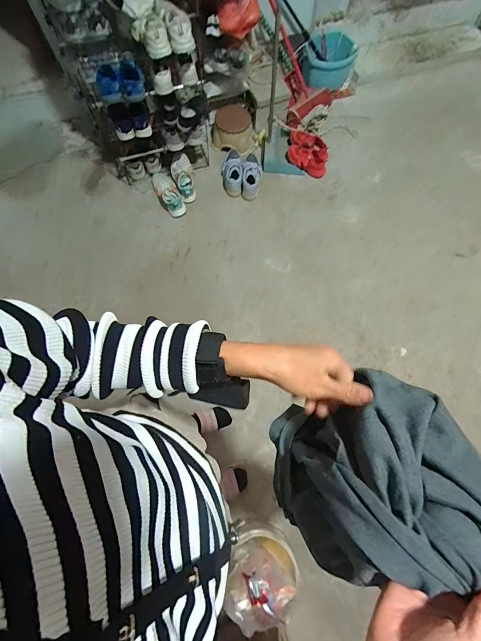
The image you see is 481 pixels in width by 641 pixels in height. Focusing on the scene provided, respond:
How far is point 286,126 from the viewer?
5.580 ft

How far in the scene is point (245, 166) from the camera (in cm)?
161.1

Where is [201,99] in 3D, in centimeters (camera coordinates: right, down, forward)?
(-19.2, -109.1, 149.9)

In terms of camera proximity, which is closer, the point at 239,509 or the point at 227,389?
the point at 227,389

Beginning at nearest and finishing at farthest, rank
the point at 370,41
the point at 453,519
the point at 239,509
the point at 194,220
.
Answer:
the point at 453,519, the point at 239,509, the point at 194,220, the point at 370,41

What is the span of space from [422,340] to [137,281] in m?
1.392

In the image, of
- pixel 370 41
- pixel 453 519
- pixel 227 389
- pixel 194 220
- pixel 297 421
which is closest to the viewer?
pixel 453 519

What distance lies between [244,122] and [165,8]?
22.38 inches

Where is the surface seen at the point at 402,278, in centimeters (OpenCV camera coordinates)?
(81.3, -21.0, 153.6)

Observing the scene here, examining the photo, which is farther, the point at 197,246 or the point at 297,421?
the point at 197,246

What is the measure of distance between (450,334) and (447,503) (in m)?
1.440

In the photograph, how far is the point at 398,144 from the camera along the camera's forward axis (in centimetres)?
177.0

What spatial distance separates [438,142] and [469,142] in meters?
0.192

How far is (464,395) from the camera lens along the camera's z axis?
1345 millimetres

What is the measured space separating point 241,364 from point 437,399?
218mm

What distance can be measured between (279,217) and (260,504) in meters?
1.323

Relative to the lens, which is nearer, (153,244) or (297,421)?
(297,421)

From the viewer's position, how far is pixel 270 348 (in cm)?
33.2

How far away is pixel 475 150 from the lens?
71.48 inches

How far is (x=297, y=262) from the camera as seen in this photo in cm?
155.5

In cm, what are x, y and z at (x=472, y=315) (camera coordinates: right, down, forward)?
(111.9, -2.5, 148.0)

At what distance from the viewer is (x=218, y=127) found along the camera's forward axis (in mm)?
1620

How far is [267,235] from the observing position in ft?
5.276
